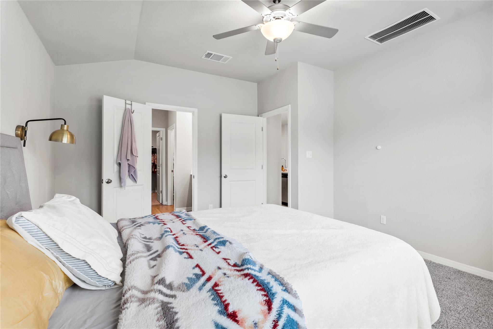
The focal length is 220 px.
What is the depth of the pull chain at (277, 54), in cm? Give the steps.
Edges: (276, 41), (276, 69)
Physical size ≈ 27.1 cm
Apparent size = 69 − 41 = 28 px
Depth = focal length × physical size / apparent size = 220 × 27.1 / 28 = 212.9 cm
